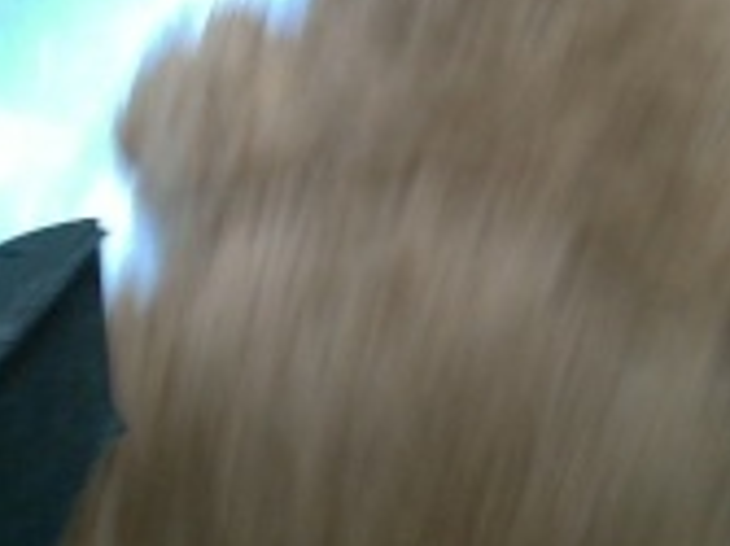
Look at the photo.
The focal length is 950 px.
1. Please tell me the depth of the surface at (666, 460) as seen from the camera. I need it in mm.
116
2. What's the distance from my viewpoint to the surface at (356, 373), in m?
0.121
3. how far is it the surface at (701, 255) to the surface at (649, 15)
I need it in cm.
4.8
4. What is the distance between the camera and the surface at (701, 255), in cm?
13.5
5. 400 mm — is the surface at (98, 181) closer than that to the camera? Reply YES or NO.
YES
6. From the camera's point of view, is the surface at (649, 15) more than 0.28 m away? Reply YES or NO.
NO
